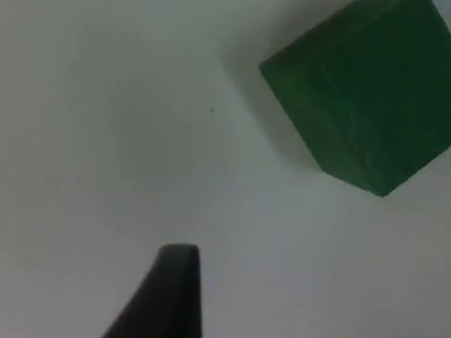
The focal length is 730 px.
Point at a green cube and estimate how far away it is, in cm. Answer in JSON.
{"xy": [378, 90], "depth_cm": 23.3}
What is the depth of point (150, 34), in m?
0.261
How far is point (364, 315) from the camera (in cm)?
28.4
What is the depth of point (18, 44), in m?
0.250
